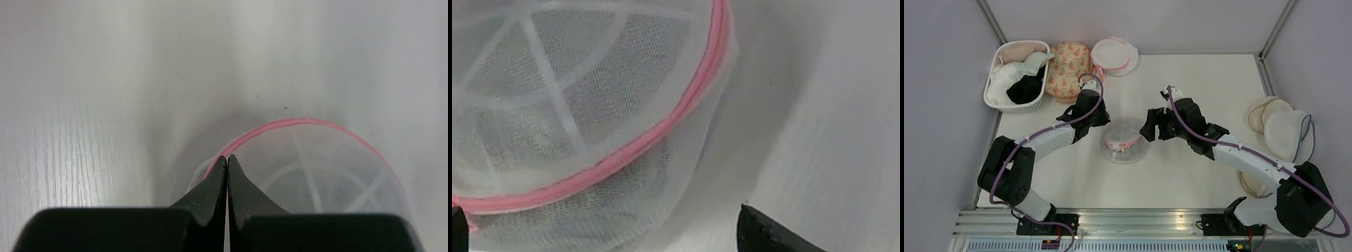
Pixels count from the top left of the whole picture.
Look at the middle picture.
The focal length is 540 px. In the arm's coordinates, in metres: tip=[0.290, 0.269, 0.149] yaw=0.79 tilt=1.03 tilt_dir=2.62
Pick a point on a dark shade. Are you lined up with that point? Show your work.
Dark shade: at (582, 193)
Spot straight below the gripper: (709, 214)
Offset right in the picture ≈ -0.030 m
Offset up in the picture ≈ 0.010 m
Picture right, in the arm's axes = (cos(yaw), sin(yaw)) = (cos(0.79), sin(0.79)) = (0.704, 0.710)
Picture up, in the arm's axes = (-sin(yaw), cos(yaw)) = (-0.710, 0.704)
Move = offset right × picture right + offset up × picture up = -0.030 × (0.704, 0.710) + 0.010 × (-0.710, 0.704) = (-0.028, -0.014) m
Target = tip + move = (0.290, 0.269) + (-0.028, -0.014) = (0.262, 0.255) m
Distance to move = √((-0.028)² + (-0.014)²) = 0.031 m
Lined up (within 0.02 m)? 0.031 ≥ 0.02, so no
